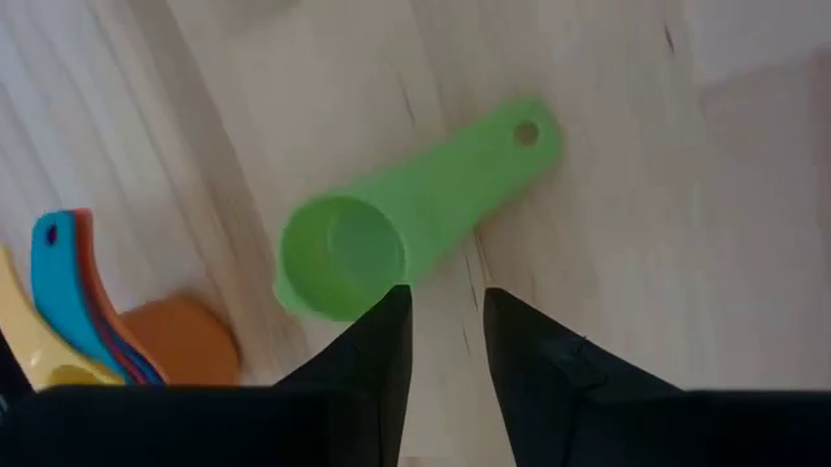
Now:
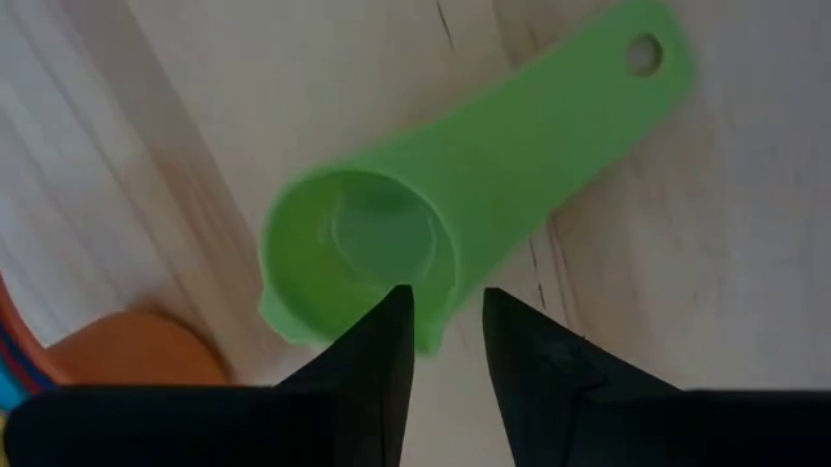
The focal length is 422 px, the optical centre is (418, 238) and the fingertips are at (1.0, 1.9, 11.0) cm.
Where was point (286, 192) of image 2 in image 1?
[299, 209]
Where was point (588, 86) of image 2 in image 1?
[491, 148]
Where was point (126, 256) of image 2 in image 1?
[174, 253]
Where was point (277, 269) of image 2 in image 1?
[289, 264]
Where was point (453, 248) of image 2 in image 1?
[405, 253]
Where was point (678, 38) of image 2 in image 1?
[549, 123]
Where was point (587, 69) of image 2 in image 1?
[490, 137]
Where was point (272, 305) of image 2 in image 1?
[283, 288]
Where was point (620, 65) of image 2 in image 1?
[511, 139]
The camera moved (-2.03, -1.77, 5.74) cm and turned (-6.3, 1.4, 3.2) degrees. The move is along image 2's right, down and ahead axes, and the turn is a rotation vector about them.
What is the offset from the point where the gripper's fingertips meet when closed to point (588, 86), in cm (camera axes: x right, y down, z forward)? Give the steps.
Same point in image 1: (491, 148)
Lens distortion: small
Corrected for the turn = (491, 148) rotated by (6.3, -1.4, -3.2) degrees = (476, 95)
Parallax in x = 476 - 588 = -112 px
Pixels from centre = 476 - 418 = 58 px
Depth = (focal length * move right - pixels from centre * move ahead) / parallax = (422 * (-2.03) - 58 * 5.74) / (-112) = (-856.66 - 332.92) / (-112) = -1189.58 / (-112) = 10.6 cm
Right of the camera = (x - centre x) * depth / focal length = (588 - 418) * 10.6 / 422 = 4.3 cm
Down from the camera = (y - centre y) * depth / focal length = (86 - 238) * 10.6 / 422 = -3.8 cm
From the fingertips = (right, down, depth) - fingertips = (4.3, -3.8, 10.6) - (1.0, 1.9, 11.0) = (3.3, -5.7, -0.4) cm
Would closing now pinch that exact spot? no
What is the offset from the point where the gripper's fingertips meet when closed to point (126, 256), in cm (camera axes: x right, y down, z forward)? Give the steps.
Same point in image 1: (174, 253)
Lens distortion: small
Corrected for the turn = (174, 253) rotated by (6.3, -1.4, -3.2) degrees = (160, 221)
Parallax in y = 221 - 256 = -35 px
Pixels from centre = 221 - 238 = -17 px
Depth = (focal length * move down - pixels from centre * move ahead) / parallax = (422 * (-1.77) - (-17) * 5.74) / (-35) = (-746.94 - (-97.58)) / (-35) = -649.36 / (-35) = 18.6 cm
Right of the camera ≈ -13.1 cm
Down from the camera ≈ 0.8 cm
From the fingertips = (right, down, depth) - fingertips = (-13.1, 0.8, 18.6) - (1.0, 1.9, 11.0) = (-14.1, -1.1, 7.6) cm
Would closing now pinch that exact spot? no
